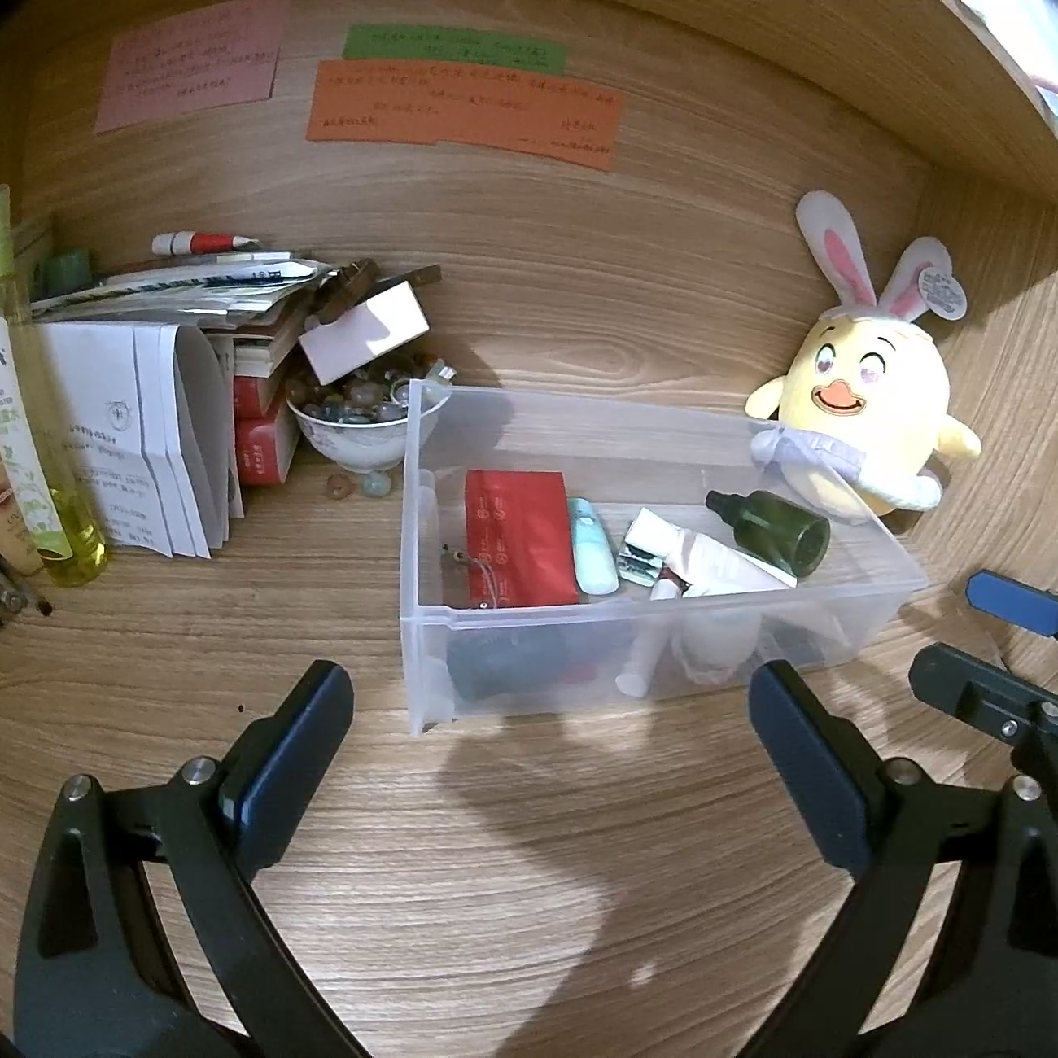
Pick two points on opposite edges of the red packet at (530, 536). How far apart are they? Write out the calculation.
True size ≈ 5.5 cm
Edges: (467, 540), (570, 534)
Size in pixels = sqrt((570 - 467)^2 + (540 - 534)^2) = 103 px
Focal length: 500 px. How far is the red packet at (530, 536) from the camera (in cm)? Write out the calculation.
Depth = focal length * true size / size in pixels = 500 * 5.5 / 103 = 26.7 cm
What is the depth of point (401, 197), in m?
0.274
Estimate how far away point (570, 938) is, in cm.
13.3
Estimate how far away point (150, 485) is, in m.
0.192
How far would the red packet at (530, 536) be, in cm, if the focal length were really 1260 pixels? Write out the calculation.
Depth = focal length * true size / size in pixels = 1260 * 5.5 / 103 = 67.3 cm
